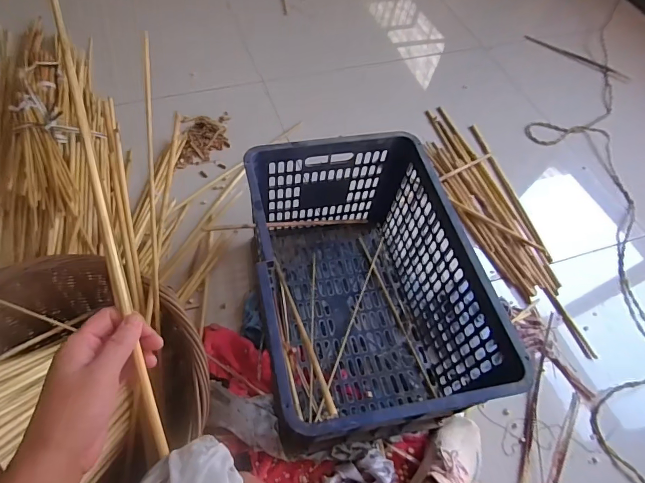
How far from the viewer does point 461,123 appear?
5.968 ft

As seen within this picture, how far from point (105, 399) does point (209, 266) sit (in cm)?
62.1

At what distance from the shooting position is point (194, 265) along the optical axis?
885 mm

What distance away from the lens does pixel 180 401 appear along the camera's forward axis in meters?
0.66

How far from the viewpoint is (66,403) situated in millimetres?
271

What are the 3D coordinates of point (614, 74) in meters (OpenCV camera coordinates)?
(1.006, -0.580, 1.508)

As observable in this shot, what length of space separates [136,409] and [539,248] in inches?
37.03

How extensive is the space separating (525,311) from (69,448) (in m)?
0.95

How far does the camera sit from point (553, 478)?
79.9cm

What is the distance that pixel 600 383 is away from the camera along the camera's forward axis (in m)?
0.90

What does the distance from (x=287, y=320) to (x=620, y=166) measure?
1.65m

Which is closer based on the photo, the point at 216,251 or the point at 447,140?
the point at 216,251

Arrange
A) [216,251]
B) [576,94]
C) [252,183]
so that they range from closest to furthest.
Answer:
[252,183]
[216,251]
[576,94]

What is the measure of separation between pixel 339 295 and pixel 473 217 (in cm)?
42.9

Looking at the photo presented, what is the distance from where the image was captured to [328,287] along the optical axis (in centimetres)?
90.6

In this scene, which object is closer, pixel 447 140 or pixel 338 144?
pixel 338 144

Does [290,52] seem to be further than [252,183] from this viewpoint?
Yes

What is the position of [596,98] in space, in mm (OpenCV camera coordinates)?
(853, -451, 1358)

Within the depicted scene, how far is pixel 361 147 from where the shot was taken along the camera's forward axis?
0.79 meters

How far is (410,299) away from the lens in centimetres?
88.5

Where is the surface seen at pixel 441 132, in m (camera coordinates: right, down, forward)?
(0.345, -0.323, 1.231)

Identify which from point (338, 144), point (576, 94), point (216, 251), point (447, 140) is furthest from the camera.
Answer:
point (576, 94)

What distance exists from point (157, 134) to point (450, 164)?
0.83 metres
